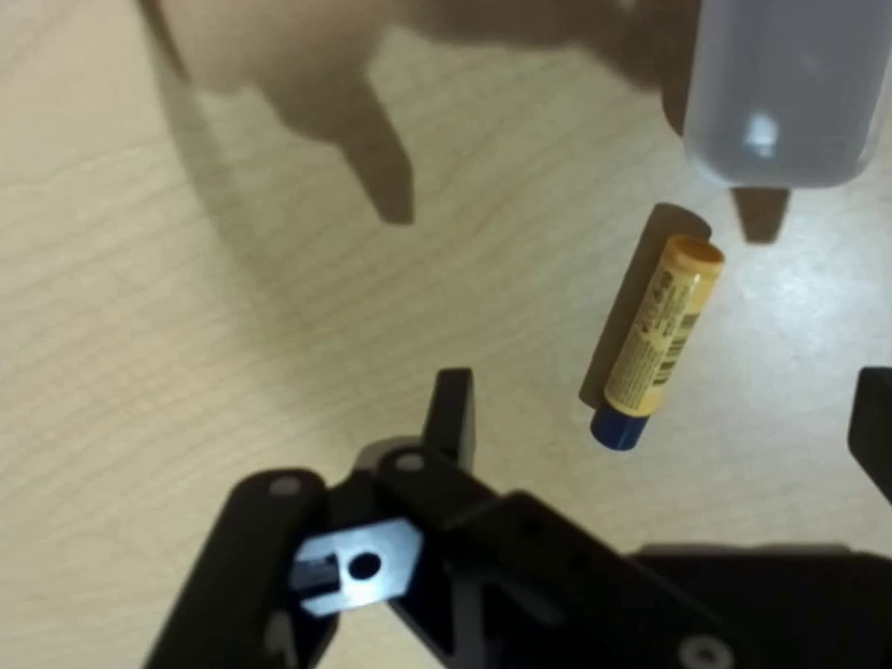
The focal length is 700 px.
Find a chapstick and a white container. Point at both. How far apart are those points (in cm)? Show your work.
Chapstick: at (690, 260), depth ~ 18.3 cm
White container: at (796, 35), depth ~ 14.8 cm
Difference in the image plane ~ 4.6 cm
Depth difference = 18.3 - 14.8 = 3.5 cm
Straight-line distance = sqrt(difference in the image plane**2 + depth difference**2) = sqrt(4.6**2 + 3.5**2) = 5.8 cm
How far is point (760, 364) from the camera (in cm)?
21.6
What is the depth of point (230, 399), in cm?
23.9
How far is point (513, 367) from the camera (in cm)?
22.4
